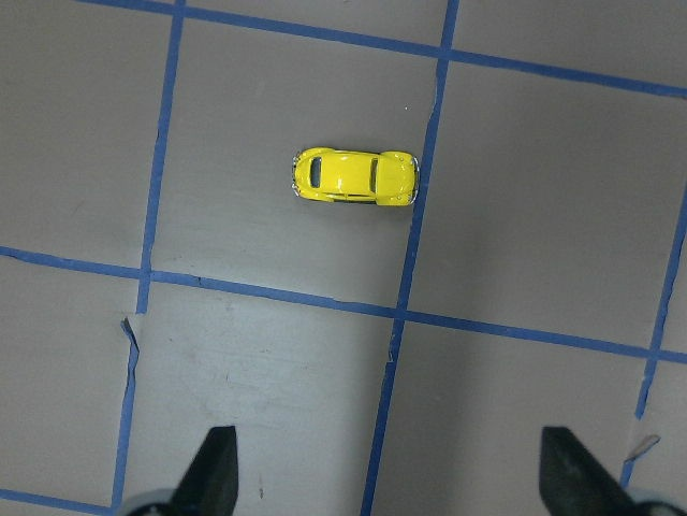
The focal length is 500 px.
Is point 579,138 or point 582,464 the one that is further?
point 579,138

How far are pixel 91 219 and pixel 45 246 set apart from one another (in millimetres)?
51

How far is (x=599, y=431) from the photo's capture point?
1.561 ft

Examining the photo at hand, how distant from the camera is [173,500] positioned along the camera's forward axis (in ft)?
0.36

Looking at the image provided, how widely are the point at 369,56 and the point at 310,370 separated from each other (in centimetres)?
29.4

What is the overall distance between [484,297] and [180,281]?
28.5 centimetres

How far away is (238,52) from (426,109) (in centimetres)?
17.7

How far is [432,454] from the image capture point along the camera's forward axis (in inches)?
18.88

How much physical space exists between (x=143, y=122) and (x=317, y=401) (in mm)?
305

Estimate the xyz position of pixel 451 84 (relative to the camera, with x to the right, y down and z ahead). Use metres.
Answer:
(0.095, -0.158, 0.449)

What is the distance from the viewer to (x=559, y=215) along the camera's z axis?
458mm

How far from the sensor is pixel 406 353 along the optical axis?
47.1cm

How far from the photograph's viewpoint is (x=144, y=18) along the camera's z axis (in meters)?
0.45

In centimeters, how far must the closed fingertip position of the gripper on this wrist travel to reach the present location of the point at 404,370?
31.9

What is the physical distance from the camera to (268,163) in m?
0.46

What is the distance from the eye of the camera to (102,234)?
463 mm

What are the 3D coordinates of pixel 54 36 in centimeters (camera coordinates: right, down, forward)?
(-26.4, -20.2, 44.7)

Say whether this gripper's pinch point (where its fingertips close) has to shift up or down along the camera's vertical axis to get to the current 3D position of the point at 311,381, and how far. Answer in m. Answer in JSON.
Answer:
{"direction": "down", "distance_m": 0.058}

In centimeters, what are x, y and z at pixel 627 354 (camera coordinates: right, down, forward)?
(26.5, 8.9, 46.9)

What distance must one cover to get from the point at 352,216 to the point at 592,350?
25.9cm

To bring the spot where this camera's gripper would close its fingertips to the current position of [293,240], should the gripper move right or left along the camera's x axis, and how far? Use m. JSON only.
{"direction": "left", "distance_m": 0.062}

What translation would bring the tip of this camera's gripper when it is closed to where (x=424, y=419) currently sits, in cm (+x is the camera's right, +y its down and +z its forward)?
(6.2, 9.5, 31.6)

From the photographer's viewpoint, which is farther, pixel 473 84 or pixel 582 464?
pixel 473 84

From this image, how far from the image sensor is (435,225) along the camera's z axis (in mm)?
461

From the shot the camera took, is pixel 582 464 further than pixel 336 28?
No
